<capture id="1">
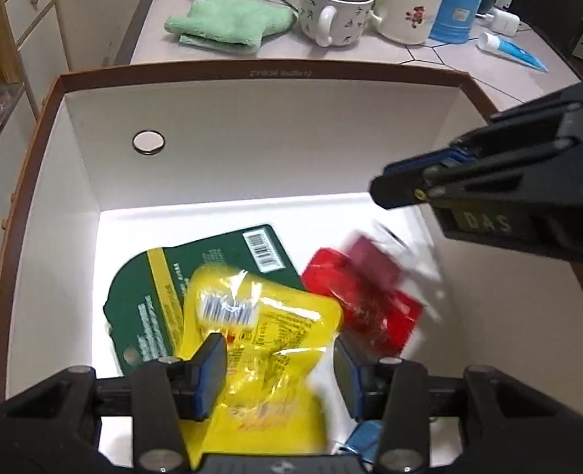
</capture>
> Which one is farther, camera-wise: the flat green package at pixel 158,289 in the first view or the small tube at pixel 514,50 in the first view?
That's the small tube.
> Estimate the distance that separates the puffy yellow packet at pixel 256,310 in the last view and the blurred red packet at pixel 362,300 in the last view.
approx 99 mm
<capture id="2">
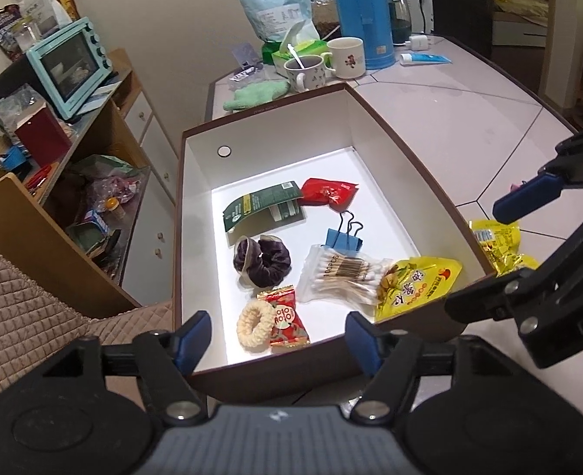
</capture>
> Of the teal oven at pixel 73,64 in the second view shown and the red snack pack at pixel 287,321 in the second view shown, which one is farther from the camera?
That would be the teal oven.
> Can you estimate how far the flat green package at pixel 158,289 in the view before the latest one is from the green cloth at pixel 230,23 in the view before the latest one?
335 mm
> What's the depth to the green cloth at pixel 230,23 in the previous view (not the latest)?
Estimated at 404 mm.
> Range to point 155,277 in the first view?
The camera is 193 mm from point 155,277 in the first view.
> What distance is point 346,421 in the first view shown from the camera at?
Point 346,421 in the first view shown sits about 212 mm away.
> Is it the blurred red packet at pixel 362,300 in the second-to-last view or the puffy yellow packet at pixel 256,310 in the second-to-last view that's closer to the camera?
That would be the puffy yellow packet.
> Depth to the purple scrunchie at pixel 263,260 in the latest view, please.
Estimated at 363 mm.
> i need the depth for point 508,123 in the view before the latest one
The camera is 161 mm from point 508,123 in the view before the latest one.
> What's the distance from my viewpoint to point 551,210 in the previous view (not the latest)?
That's 95 mm.
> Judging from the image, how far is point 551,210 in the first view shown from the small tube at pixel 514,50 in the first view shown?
Approximately 571 mm.
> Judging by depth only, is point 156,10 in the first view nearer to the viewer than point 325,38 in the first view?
No.
